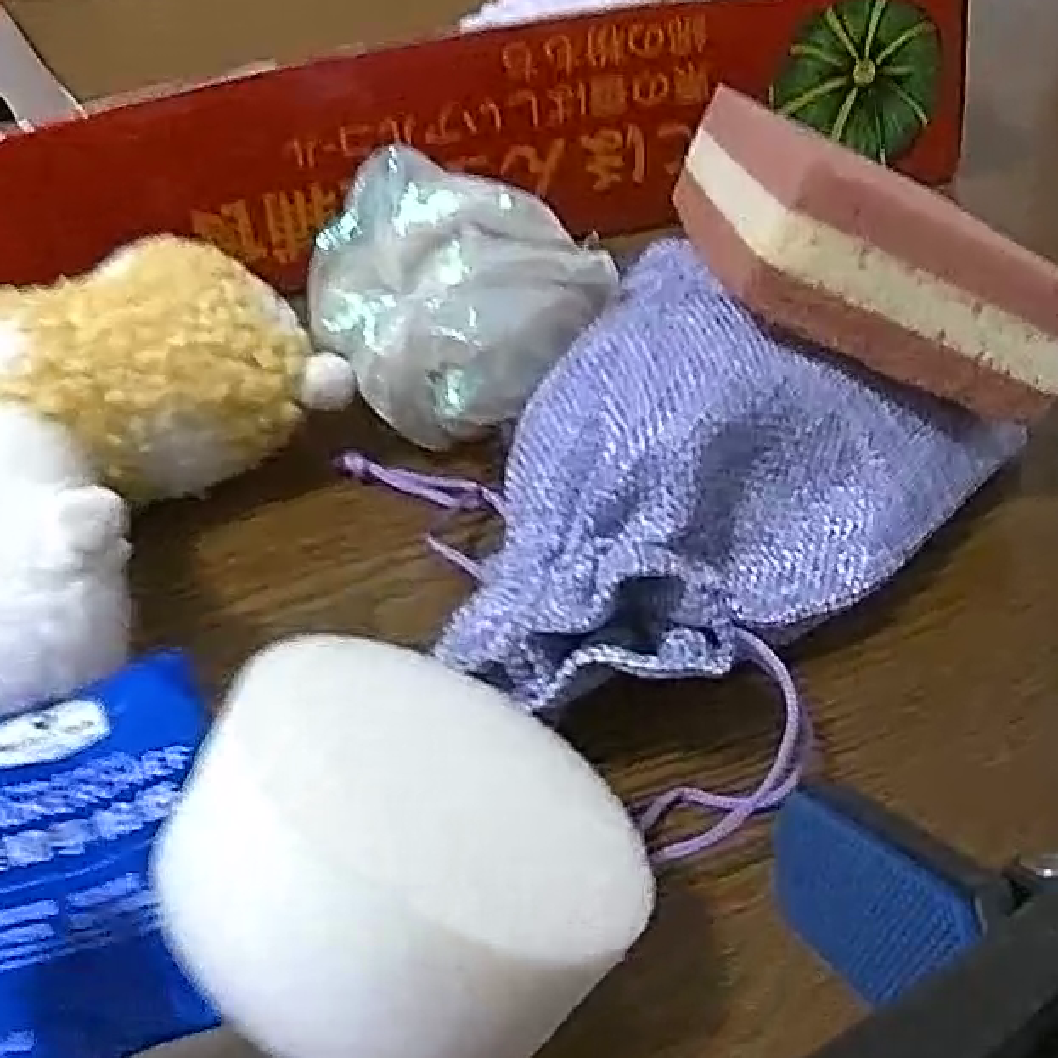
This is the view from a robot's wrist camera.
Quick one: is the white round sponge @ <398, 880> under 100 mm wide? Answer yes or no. yes
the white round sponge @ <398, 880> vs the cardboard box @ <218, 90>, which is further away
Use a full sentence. For the white round sponge @ <398, 880> versus the cardboard box @ <218, 90>, the deeper object is the cardboard box.
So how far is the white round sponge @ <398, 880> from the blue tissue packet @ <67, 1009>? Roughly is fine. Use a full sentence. distance from the white round sponge @ <398, 880> to the blue tissue packet @ <67, 1009> is roughly 54 mm
